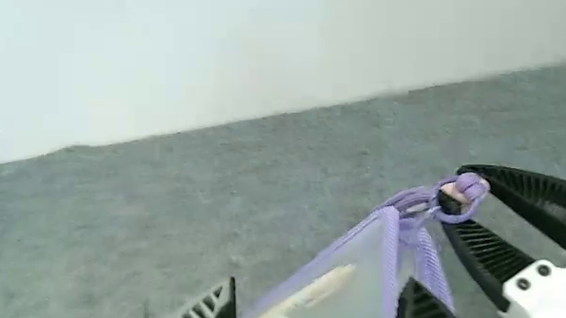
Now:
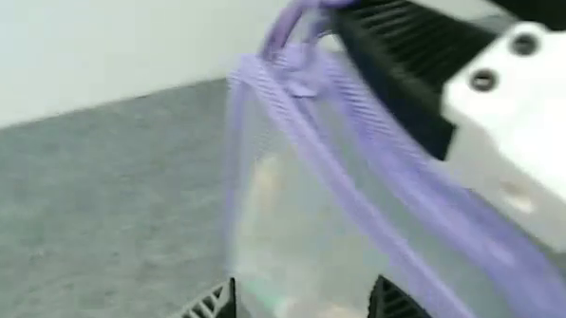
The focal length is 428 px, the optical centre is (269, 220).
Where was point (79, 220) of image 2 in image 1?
[176, 222]
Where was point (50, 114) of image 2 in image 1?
[156, 135]
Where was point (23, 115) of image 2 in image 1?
[135, 134]
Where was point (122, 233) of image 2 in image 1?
[209, 236]
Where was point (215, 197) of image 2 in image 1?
[286, 212]
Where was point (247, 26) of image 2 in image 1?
[323, 69]
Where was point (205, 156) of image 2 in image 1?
[280, 177]
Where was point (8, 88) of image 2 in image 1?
[127, 113]
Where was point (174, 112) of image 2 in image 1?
[255, 139]
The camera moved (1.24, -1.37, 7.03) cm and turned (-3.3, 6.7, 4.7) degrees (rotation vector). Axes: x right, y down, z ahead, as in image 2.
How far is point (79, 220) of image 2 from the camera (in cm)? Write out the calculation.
In image 1: (176, 222)
Lens distortion: small
With the camera's turn undone = (176, 222) rotated by (3.3, -6.7, -4.7) degrees = (121, 207)
Parallax in x = 121 − 79 = 42 px
Pixels from centre = 121 − 269 = -148 px
Depth = (focal length × move right − pixels from centre × move ahead) / parallax = (428 × 1.24 − (-148) × 7.03) / 42 = (530.72 − (-1040.44)) / 42 = 1571.16 / 42 = 37.4 cm
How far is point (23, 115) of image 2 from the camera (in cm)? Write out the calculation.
In image 1: (135, 134)
Lens distortion: small
With the camera's turn undone = (135, 134) rotated by (3.3, -6.7, -4.7) degrees = (67, 118)
Parallax in x = 67 − 23 = 44 px
Pixels from centre = 67 − 269 = -202 px
Depth = (focal length × move right − pixels from centre × move ahead) / parallax = (428 × 1.24 − (-202) × 7.03) / 44 = (530.72 − (-1420.06)) / 44 = 1950.78 / 44 = 44.3 cm
